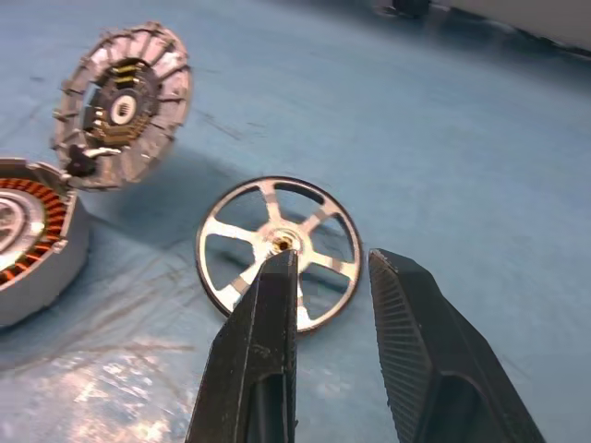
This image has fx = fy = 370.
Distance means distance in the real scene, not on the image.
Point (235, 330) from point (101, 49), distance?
Around 201 millimeters.
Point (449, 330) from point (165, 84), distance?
Around 177 millimeters.
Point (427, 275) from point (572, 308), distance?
Around 199 millimeters.
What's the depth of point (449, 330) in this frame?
Around 67 millimeters.
